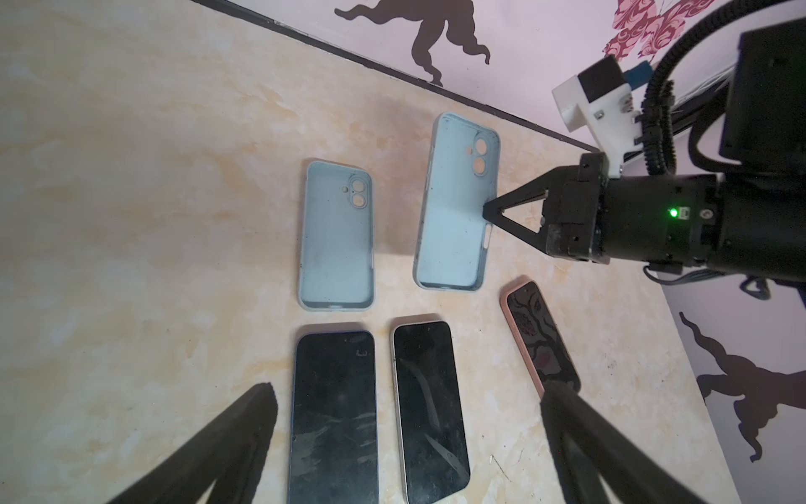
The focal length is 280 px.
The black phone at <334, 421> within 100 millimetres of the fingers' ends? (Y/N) N
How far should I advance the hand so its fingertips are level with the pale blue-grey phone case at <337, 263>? 185 millimetres
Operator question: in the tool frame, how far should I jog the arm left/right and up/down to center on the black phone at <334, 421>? Left: 59 millimetres; down: 144 millimetres
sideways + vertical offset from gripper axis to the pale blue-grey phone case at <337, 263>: Left: 68 millimetres; down: 60 millimetres
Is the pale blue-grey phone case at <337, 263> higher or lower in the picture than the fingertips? Higher
